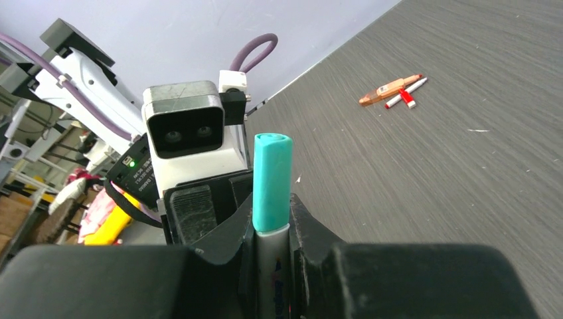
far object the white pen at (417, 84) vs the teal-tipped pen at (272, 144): the white pen
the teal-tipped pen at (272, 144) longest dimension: 3cm
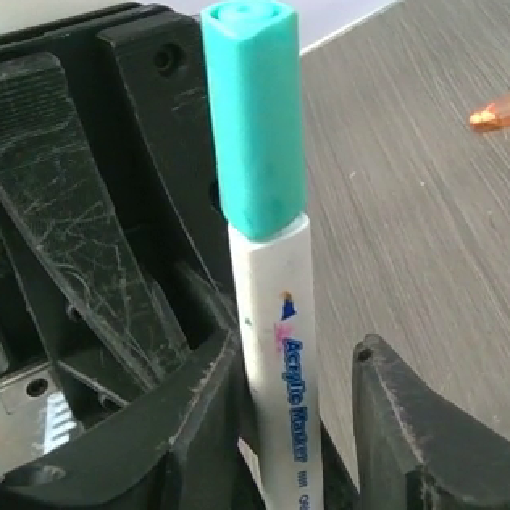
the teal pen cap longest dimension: 3cm
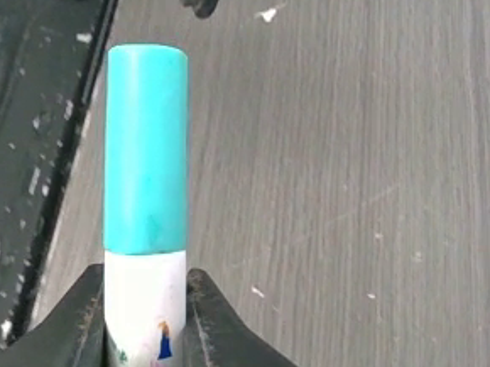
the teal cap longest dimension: 3cm
